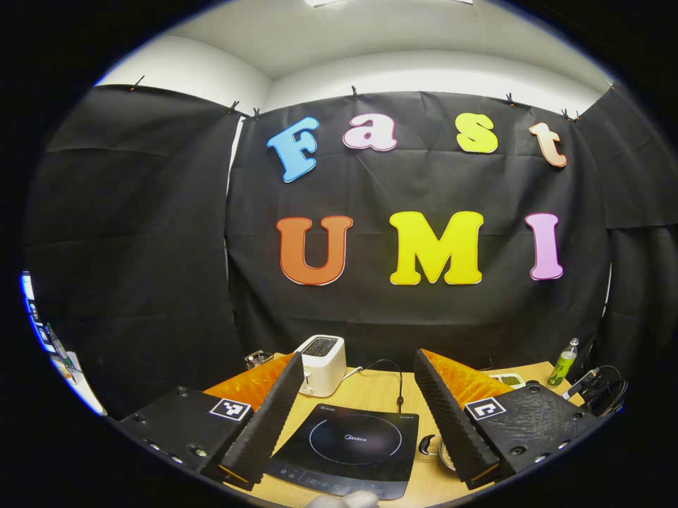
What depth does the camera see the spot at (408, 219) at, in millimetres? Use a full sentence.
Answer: The distance from the camera to the spot at (408, 219) is 772 mm.
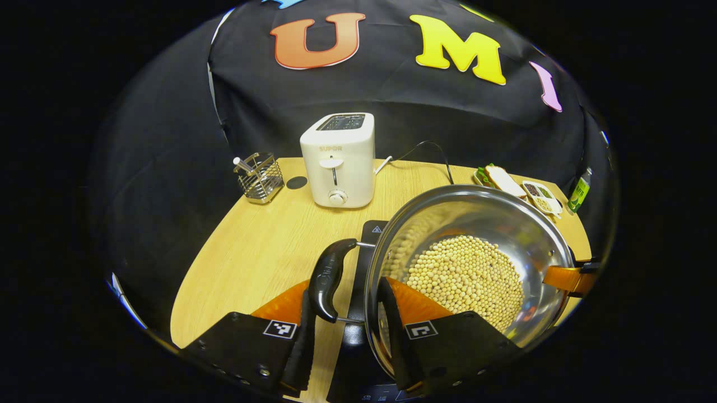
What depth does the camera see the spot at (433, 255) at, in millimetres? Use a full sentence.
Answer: The distance from the camera to the spot at (433, 255) is 203 mm.
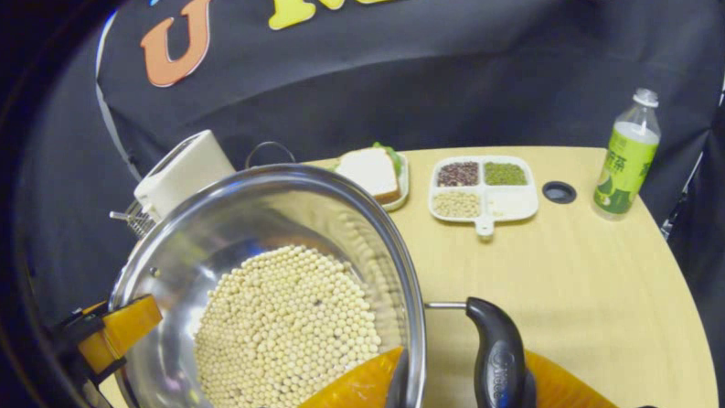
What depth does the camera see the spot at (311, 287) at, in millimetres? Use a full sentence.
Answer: The distance from the camera to the spot at (311, 287) is 225 mm.
